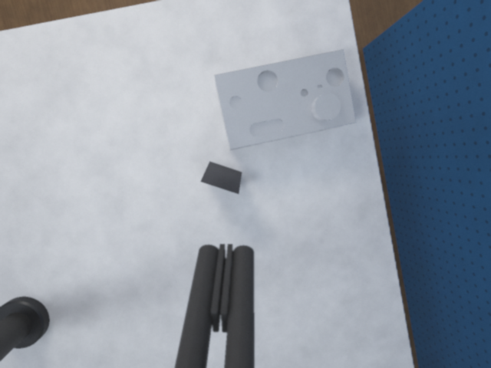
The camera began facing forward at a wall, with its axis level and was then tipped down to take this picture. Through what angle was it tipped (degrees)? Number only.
84
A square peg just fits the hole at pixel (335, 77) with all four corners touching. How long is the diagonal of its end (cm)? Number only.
3.0
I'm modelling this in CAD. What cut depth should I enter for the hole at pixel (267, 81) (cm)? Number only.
1.1
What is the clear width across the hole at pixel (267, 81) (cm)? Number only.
3.4
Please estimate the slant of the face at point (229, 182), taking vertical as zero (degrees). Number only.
20
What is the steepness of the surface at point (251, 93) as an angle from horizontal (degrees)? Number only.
0
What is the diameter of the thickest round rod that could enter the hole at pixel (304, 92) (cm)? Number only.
1.3
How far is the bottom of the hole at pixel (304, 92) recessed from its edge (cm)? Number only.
0.8
